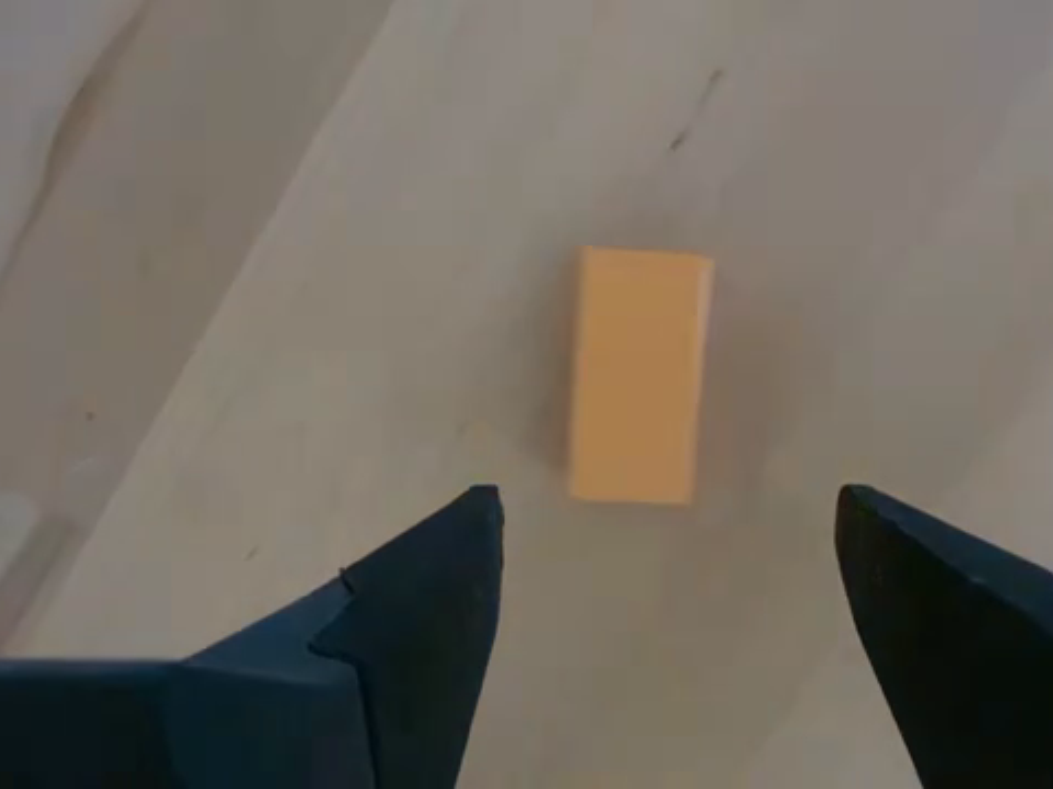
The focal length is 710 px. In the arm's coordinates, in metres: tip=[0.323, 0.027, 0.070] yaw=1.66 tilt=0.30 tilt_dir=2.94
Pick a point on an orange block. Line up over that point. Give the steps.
Orange block: pixel (639, 375)
Where the gripper would land: (616, 462)
Error right in the picture ≈ 0.006 m
Error up in the picture ≈ 0.022 m
Picture right, in the arm's axes = (cos(yaw), sin(yaw)) = (cos(1.66), sin(1.66)) = (-0.089, 0.996)
Picture up, in the arm's axes = (-sin(yaw), cos(yaw)) = (-0.996, -0.089)
Move = error right · picture right + error up · picture up = 0.006 · (-0.089, 0.996) + 0.022 · (-0.996, -0.089) = (-0.022, 0.004) m
New position = tip + move = (0.323, 0.027) + (-0.022, 0.004) = (0.301, 0.031) m
Distance to move = √((-0.022)² + 0.004²) = 0.022 m
Lined up already (within 0.02 m)? 0.022 ≥ 0.02, so no
